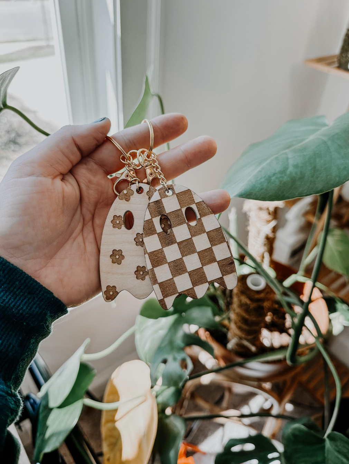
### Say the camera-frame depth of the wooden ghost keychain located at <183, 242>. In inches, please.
12.5 in.

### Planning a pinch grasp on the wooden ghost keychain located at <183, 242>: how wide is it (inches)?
2.1 in.

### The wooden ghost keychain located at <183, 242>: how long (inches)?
4.8 in.

